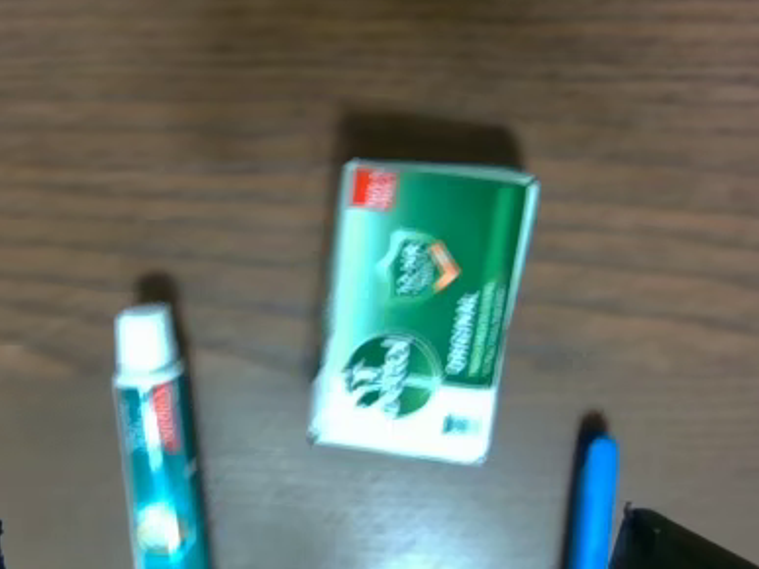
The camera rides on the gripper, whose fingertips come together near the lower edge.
Input: Is the green soap packet at pixel (436,220) left or right of the gripper, and by how much? Tell me briefly.
Output: Something like 4.1 cm to the right.
Input: What's the gripper-frame vertical offset between the gripper's line and the green soap packet at pixel (436,220)? Answer in a sentence.
Output: Jog 1.8 cm up.
